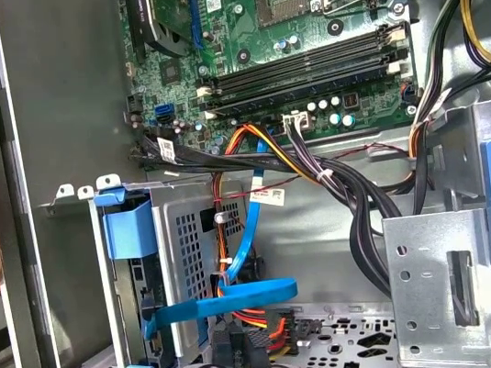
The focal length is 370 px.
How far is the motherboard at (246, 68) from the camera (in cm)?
31.8
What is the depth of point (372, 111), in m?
0.270
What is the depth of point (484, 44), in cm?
24.4
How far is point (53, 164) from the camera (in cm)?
24.8
